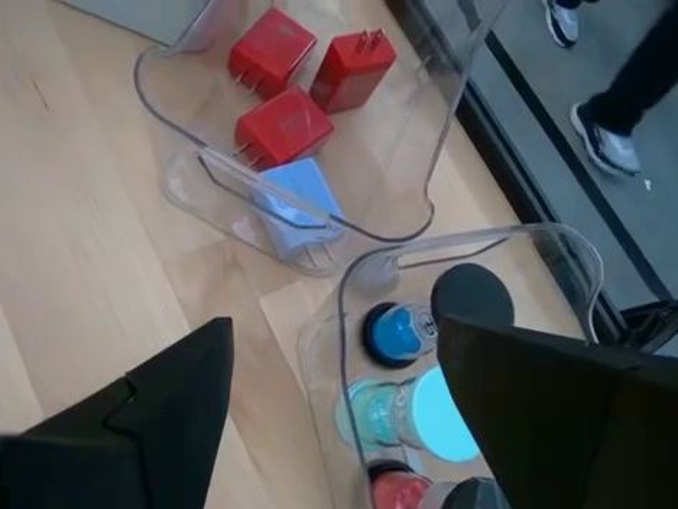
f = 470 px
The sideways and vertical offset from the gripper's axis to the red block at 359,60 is 3.3 cm right and 7.1 cm up.
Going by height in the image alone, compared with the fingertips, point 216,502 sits lower.
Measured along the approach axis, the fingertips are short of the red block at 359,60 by 26.6 cm.
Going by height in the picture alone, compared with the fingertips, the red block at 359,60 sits higher.
